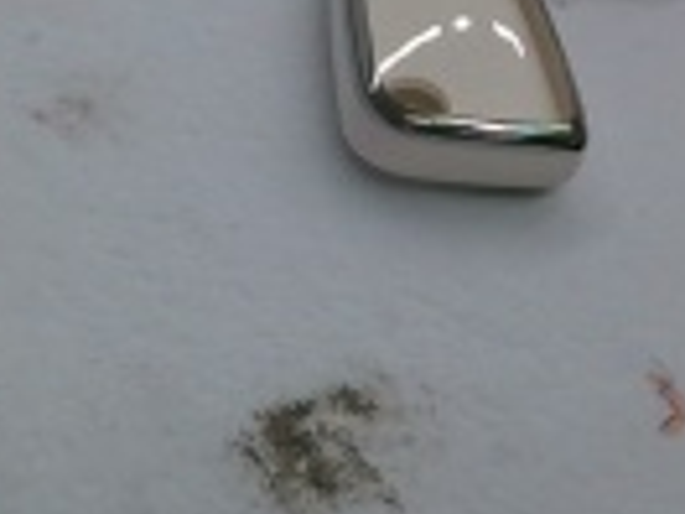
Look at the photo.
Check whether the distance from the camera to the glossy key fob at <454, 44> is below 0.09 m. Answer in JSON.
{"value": false}
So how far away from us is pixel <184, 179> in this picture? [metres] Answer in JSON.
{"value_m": 0.186}
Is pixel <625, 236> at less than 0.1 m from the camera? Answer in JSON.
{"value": false}
